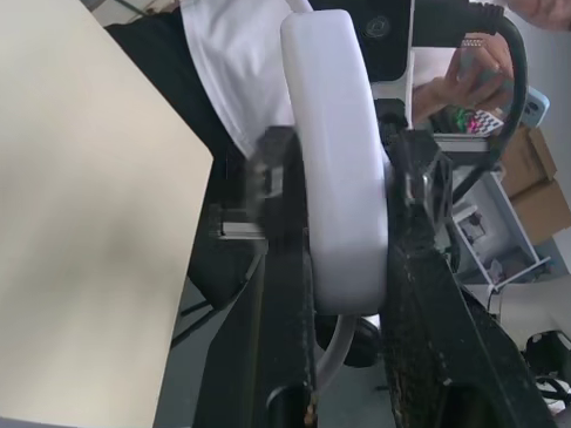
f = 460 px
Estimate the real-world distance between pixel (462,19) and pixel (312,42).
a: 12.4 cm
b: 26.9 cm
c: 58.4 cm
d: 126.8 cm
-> a
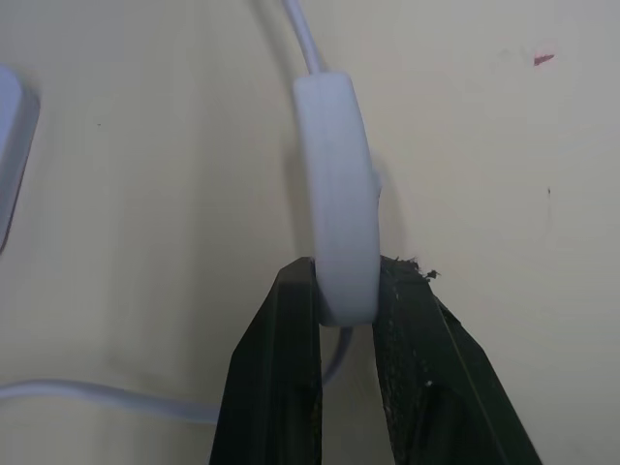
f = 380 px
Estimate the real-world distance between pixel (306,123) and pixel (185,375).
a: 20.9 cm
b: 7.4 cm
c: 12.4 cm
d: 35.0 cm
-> b
